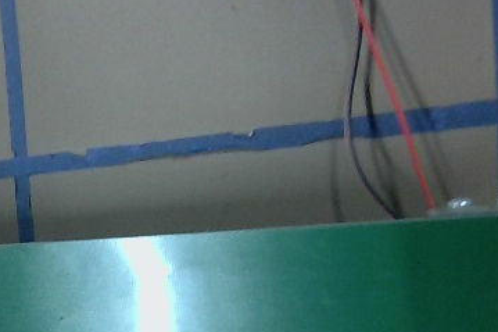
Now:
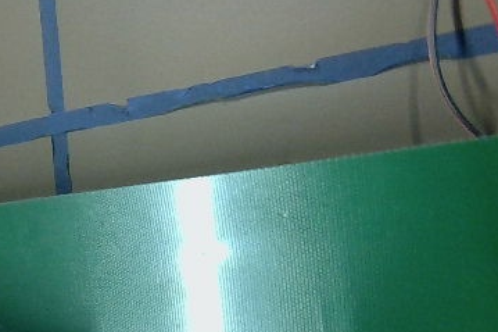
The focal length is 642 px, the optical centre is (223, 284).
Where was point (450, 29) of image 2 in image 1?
[362, 113]
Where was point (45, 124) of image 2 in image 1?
[9, 166]
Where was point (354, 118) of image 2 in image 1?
[284, 181]
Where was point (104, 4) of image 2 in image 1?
[68, 64]
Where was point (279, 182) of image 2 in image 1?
[221, 245]
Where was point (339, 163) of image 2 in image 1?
[266, 231]
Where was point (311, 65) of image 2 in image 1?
[249, 134]
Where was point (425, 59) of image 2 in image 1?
[342, 136]
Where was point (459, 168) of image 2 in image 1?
[359, 242]
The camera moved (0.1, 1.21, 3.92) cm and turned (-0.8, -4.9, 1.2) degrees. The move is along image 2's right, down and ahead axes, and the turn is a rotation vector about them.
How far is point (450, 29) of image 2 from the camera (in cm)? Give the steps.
Same point in image 1: (362, 113)
Lens distortion: small
Without the rotation = (362, 113) rotated by (0.8, 4.9, -1.2) degrees = (418, 96)
Disparity in y = 96 - 29 = 67 px
Pixels from centre = 96 - 284 = -188 px
Depth = (focal length * move down - pixels from centre * move ahead) / disparity = (642 * 1.21 - (-188) * 3.92) / 67 = (776.82 - (-736.96)) / 67 = 1513.78 / 67 = 22.6 cm
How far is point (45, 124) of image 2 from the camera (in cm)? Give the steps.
Same point in image 1: (9, 166)
Lens distortion: small
Without the rotation = (9, 166) rotated by (0.8, 4.9, -1.2) degrees = (66, 164)
Disparity in y = 164 - 124 = 40 px
Pixels from centre = 164 - 284 = -120 px
Depth = (focal length * move down - pixels from centre * move ahead) / disparity = (642 * 1.21 - (-120) * 3.92) / 40 = (776.82 - (-470.4)) / 40 = 1247.22 / 40 = 31.2 cm
